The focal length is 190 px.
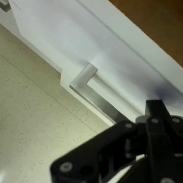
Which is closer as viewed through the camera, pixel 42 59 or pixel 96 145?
pixel 96 145

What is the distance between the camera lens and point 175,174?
68 mm

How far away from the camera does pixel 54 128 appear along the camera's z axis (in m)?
0.895

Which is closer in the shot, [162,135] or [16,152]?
[162,135]

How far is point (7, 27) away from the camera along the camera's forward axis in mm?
951

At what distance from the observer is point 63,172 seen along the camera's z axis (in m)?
0.085

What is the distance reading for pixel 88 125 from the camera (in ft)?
3.062

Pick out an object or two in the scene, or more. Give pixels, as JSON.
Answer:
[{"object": "grey metal bar handle", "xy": [100, 100]}]

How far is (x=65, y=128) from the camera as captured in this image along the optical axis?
0.905 metres

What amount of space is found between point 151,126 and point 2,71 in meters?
0.913

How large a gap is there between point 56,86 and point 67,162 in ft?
2.855

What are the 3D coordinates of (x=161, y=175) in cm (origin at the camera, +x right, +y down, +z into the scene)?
(2.7, 3.3, 6.9)

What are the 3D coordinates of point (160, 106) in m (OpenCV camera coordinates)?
(0.056, 0.013, 0.146)

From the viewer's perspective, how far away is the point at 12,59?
931 millimetres

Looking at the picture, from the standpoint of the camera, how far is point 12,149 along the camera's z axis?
0.838 meters

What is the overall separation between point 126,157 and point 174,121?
40 millimetres

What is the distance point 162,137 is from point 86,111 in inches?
33.82
